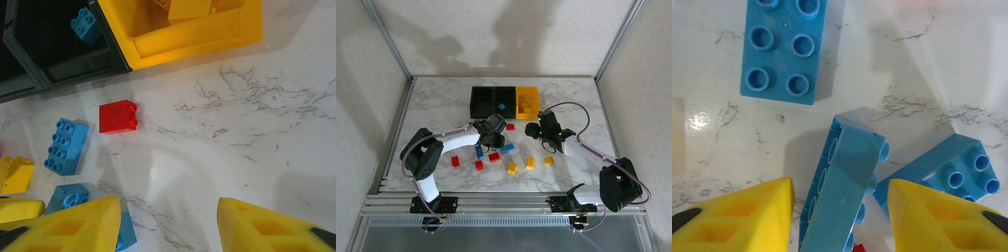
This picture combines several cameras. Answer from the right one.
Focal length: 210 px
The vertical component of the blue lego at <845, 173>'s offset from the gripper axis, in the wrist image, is 1.3 centimetres up.
